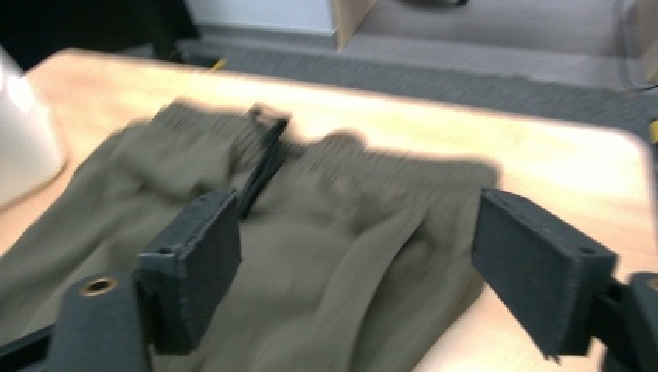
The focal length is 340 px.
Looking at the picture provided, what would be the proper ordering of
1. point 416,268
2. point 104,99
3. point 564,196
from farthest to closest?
point 104,99
point 564,196
point 416,268

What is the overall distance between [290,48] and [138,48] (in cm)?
67.9

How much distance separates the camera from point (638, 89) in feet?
3.720

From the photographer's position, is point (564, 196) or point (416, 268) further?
point (564, 196)

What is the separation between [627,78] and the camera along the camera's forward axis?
1.173 m

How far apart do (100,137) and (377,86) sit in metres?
1.107

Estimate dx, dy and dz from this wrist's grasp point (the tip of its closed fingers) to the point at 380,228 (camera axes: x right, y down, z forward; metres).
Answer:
(0.028, 0.023, 0.121)

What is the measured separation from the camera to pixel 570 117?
1100mm

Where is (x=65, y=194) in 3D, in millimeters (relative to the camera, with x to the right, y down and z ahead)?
(-255, 9, 326)

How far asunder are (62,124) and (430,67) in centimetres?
127.4

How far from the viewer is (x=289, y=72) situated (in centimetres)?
149.8

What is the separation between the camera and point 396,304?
0.216 meters

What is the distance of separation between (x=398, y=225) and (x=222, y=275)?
0.167 m

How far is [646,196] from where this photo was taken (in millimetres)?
256

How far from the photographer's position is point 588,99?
1136 millimetres

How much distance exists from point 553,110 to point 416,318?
1.200 m

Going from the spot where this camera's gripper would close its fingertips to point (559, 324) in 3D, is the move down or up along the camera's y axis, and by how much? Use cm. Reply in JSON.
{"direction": "down", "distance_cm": 2.1}

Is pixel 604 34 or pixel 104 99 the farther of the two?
pixel 604 34

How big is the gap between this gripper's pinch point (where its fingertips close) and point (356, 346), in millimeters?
128

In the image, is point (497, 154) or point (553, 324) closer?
point (553, 324)

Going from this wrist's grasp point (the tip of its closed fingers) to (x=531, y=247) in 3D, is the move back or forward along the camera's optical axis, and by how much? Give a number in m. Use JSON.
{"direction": "back", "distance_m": 0.039}

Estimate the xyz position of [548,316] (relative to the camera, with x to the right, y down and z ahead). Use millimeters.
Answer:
(46, 27, 70)

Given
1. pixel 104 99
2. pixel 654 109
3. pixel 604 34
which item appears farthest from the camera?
pixel 604 34

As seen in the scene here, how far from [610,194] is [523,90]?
1122 millimetres

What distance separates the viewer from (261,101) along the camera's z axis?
398 millimetres

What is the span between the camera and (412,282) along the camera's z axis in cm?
22.2

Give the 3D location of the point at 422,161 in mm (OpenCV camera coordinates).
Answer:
(78, -19, 277)
